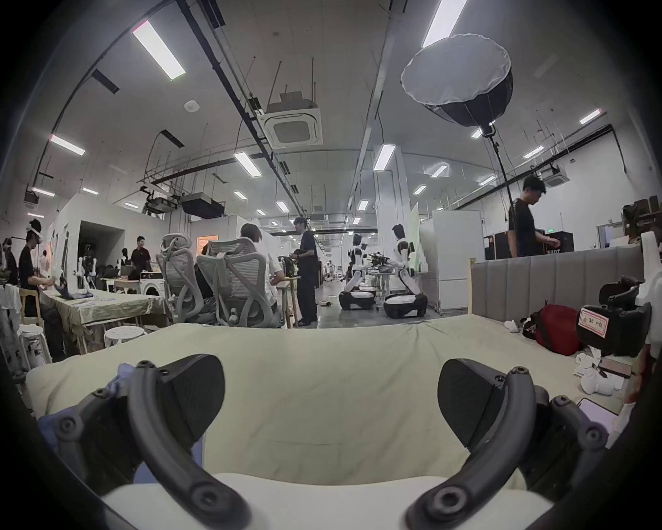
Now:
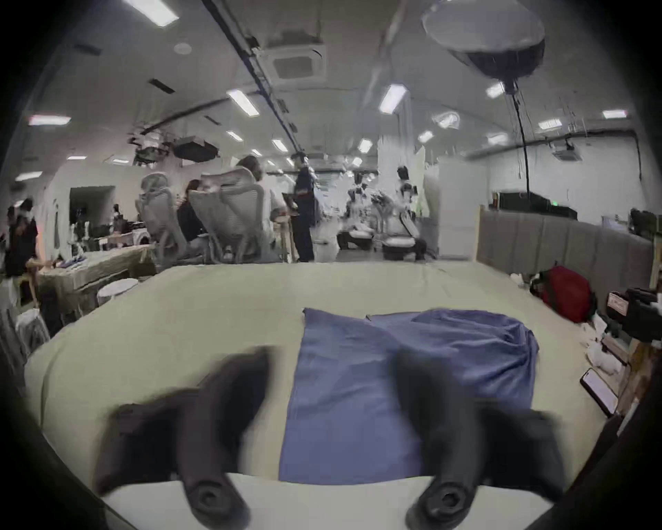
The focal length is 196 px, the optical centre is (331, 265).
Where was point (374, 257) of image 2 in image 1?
[376, 316]
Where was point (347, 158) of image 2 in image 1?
[347, 218]
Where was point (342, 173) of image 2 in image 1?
[343, 232]
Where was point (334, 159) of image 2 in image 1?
[335, 219]
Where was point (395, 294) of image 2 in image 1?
[384, 359]
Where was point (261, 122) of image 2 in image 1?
[264, 183]
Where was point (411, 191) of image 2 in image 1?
[408, 249]
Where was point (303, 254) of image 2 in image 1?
[306, 315]
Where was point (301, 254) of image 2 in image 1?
[304, 316]
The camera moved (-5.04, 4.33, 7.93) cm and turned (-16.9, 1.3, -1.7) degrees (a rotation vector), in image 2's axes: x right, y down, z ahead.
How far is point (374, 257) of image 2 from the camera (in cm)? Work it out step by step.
Same point in image 1: (376, 316)
Lens distortion: small
Without the rotation = (376, 316) rotated by (16.9, -1.3, 1.7) degrees = (369, 258)
Shift in x = 369 - 374 = -5 px, too small to triangulate
Estimated depth ≈ 327.4 cm
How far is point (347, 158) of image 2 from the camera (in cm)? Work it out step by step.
Same point in image 1: (347, 218)
Lens distortion: too large to triangulate
Estimated depth ≈ 719.3 cm
